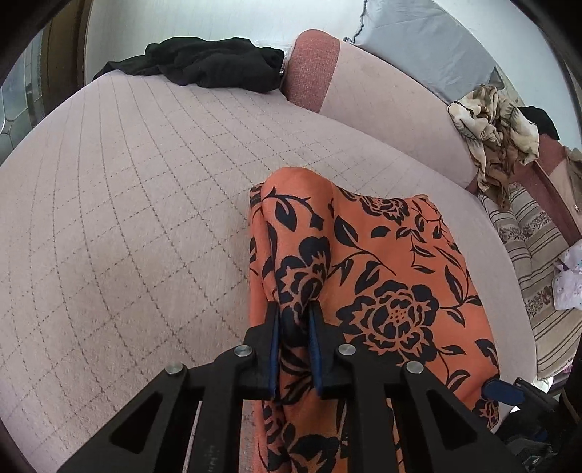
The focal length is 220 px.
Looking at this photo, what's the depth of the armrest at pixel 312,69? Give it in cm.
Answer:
40.0 centimetres or so.
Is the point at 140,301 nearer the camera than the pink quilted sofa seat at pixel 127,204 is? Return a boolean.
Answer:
true
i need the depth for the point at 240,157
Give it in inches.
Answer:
The depth is 10.0 inches.
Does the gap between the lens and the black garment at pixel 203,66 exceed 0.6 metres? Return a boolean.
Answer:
false
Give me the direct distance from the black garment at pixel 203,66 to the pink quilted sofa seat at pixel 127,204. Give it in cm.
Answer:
Just about 32.5 centimetres.
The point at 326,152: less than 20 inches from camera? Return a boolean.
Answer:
true
